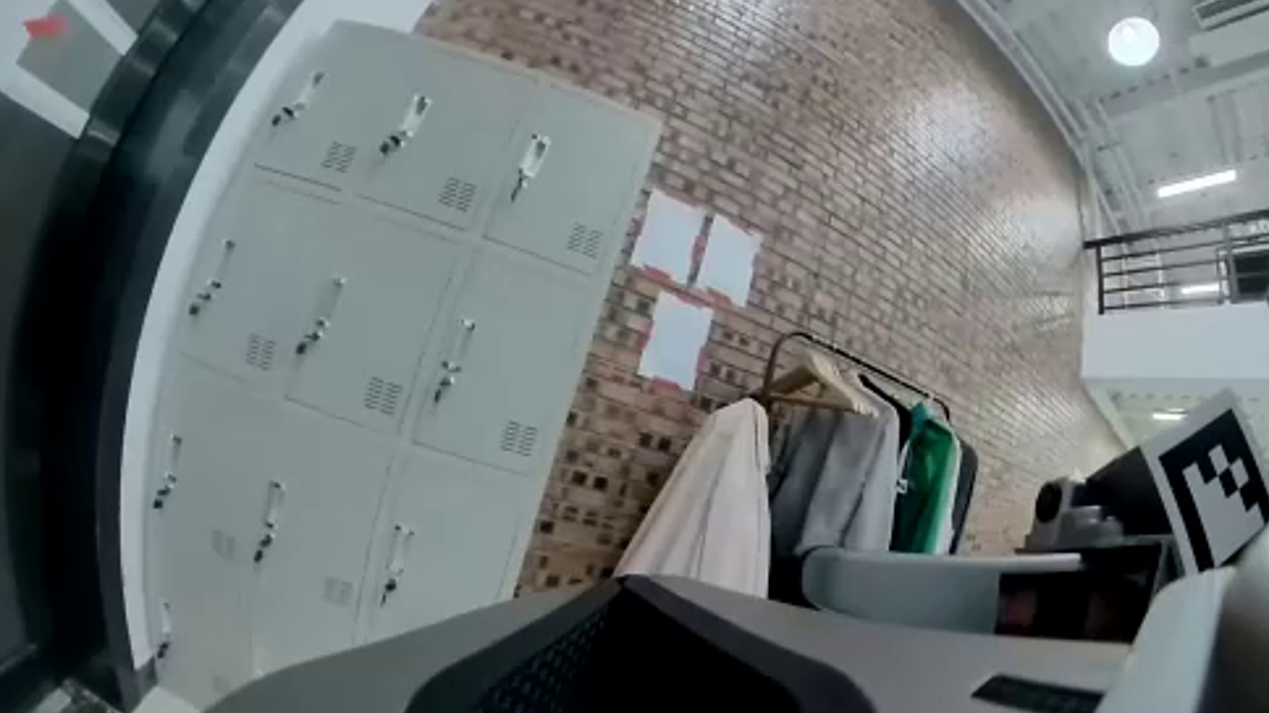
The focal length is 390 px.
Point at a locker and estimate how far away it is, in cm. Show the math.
Location: (509, 342)
Endpoints: (473, 459), (537, 267)
Size in the image = √((537 − 473)² + (459 − 267)²) = 202 px
Real size ≈ 41.8 cm
Depth = focal length × real size ÷ size in the image = 390 × 41.8 ÷ 202 = 80.7 cm
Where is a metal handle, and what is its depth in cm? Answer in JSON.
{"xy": [323, 323], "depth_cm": 67.6}
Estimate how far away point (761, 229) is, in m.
1.449
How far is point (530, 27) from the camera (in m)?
1.194
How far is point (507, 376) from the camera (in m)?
0.785
